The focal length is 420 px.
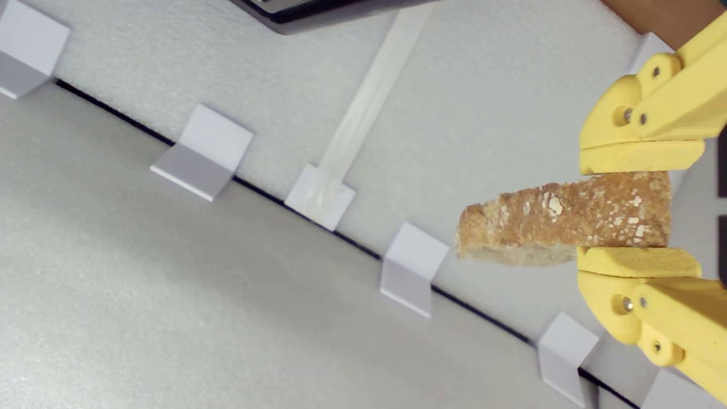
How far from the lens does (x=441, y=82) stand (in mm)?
539

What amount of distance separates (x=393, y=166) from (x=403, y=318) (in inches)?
7.73

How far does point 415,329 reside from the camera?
0.53 meters

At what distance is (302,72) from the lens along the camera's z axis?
0.51m

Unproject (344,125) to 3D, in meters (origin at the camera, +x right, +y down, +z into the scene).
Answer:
(-0.008, -0.112, 0.524)

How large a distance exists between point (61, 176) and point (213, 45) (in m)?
0.22

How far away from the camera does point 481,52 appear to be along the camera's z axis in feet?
1.79

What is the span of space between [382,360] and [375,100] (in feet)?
1.02

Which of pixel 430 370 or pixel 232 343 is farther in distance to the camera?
pixel 430 370

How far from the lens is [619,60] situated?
0.57 metres

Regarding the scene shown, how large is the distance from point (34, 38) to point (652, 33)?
29.82 inches

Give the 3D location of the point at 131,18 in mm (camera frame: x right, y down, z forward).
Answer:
(-247, -221, 473)

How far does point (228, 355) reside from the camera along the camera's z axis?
39.3 centimetres

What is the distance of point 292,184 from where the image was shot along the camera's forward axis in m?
0.53

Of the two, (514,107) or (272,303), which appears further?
(514,107)

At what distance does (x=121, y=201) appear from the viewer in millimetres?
430

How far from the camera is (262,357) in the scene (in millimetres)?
406

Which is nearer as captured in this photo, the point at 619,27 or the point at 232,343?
the point at 232,343

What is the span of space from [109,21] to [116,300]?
313mm

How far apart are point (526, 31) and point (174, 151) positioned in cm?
46.9

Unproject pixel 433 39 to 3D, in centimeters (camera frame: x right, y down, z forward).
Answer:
(10.2, -21.7, 52.2)
